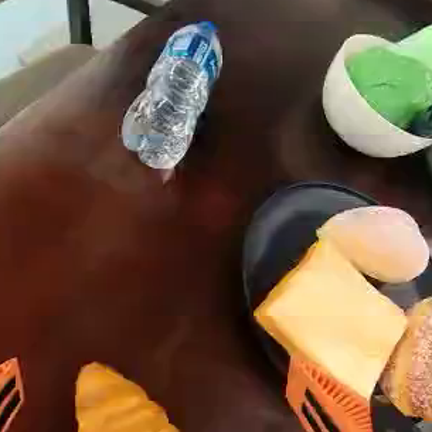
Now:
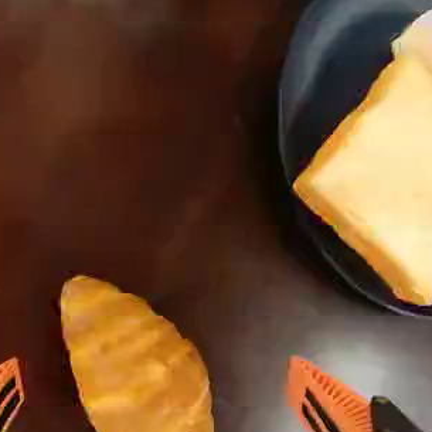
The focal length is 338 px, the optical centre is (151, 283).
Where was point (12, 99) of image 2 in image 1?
[65, 240]
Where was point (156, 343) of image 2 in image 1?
[148, 419]
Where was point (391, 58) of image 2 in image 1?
[316, 240]
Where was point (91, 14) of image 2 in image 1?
[124, 198]
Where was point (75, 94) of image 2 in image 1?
[108, 241]
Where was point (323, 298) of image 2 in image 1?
[281, 405]
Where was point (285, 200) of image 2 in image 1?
[249, 325]
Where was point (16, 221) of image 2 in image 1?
[53, 319]
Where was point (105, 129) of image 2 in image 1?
[124, 265]
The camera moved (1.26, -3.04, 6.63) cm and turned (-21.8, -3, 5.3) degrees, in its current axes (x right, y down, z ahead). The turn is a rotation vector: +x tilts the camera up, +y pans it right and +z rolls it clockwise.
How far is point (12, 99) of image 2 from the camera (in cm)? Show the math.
In image 1: (65, 240)
Lens distortion: small
With the camera's turn undone = (65, 240) rotated by (21.8, 3, -5.3) degrees = (64, 106)
Disparity in x = 64 − 12 = 52 px
Pixels from centre = 64 − 151 = -87 px
Depth = (focal length × move right − pixels from centre × move ahead) / disparity = (338 × 1.26 − (-87) × 6.63) / 52 = (425.88 − (-576.81)) / 52 = 1002.69 / 52 = 19.3 cm
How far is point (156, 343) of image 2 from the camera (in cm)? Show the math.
In image 1: (148, 419)
Lens distortion: small
With the camera's turn undone = (148, 419) rotated by (21.8, 3, -5.3) degrees = (171, 283)
Disparity in y = 283 − 343 = -60 px
Pixels from centre = 283 − 283 = 0 px
Depth = (focal length × move down − pixels from centre × move ahead) / disparity = (338 × (-3.04) − 0 × 6.63) / (-60) = (-1027.52 − 0) / (-60) = -1027.52 / (-60) = 17.1 cm
